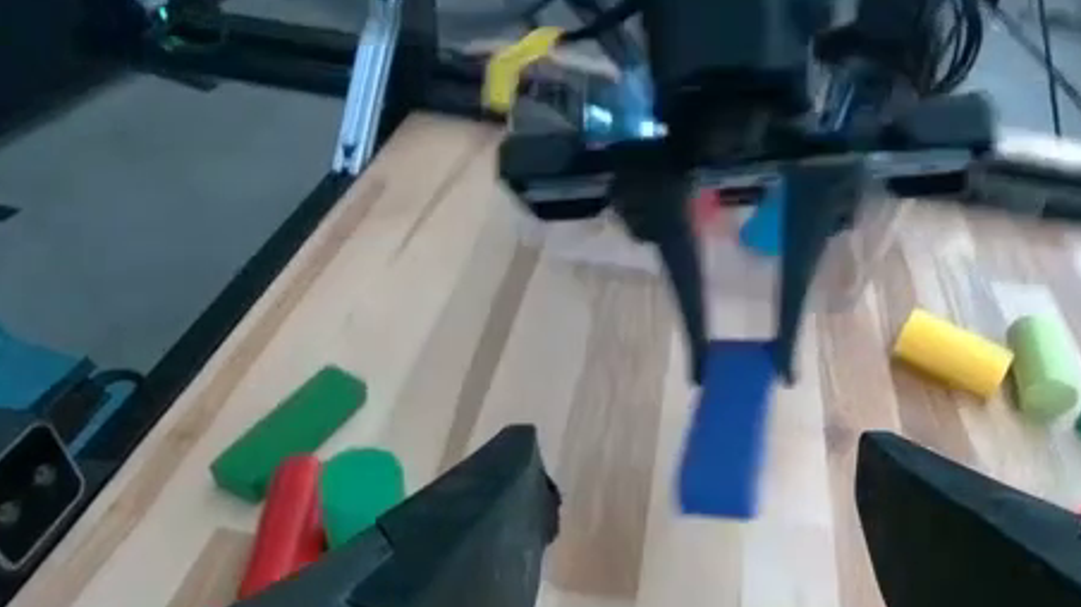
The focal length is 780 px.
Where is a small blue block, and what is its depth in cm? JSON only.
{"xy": [723, 452], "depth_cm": 24.5}
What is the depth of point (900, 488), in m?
0.091
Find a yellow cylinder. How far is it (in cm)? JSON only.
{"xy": [945, 350], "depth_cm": 44.5}
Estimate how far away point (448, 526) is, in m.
0.074
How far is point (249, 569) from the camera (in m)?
0.284
